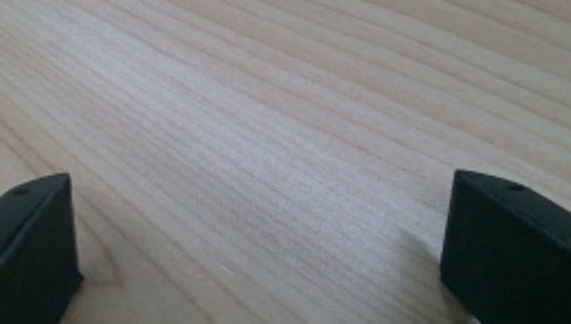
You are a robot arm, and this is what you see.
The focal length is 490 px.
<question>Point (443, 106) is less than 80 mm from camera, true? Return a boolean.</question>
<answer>False</answer>
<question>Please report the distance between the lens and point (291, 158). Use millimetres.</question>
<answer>118</answer>
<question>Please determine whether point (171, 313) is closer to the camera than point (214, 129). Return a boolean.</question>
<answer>True</answer>
